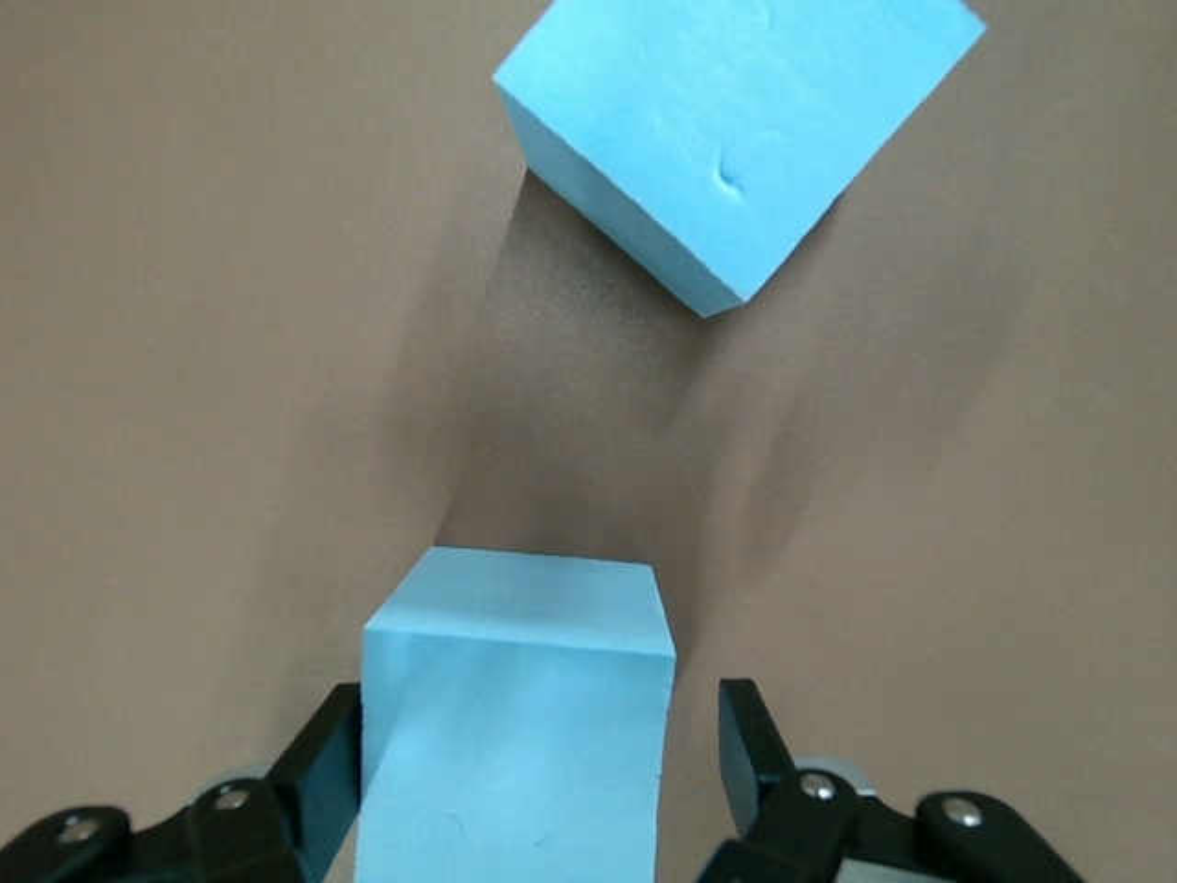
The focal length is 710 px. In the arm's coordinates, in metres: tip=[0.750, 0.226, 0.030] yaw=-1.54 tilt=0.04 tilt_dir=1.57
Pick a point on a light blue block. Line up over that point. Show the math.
Light blue block: pixel (510, 725)
Spot straight below the gripper: (545, 703)
Offset right in the image ≈ -0.005 m
Offset up in the image ≈ 0.010 m (as if seen from straight overhead; perspective puts the point's pixel below the landing spot)
Image right, in the arm's axes = (cos(yaw), sin(yaw)) = (cos(-1.54), sin(-1.54)) = (0.031, -1.000)
Image up, in the arm's axes = (-sin(yaw), cos(yaw)) = (1.000, 0.031)
Move = offset right * image right + offset up * image up = -0.005 * (0.031, -1.000) + 0.010 * (1.000, 0.031) = (0.010, 0.005) m
New position = tip + move = (0.750, 0.226) + (0.010, 0.005) = (0.760, 0.231) m
Distance to move = sqrt(0.010^2 + 0.005^2) = 0.011 m
Lined up before moving (within 0.02 m)? 0.011 < 0.02, so yes
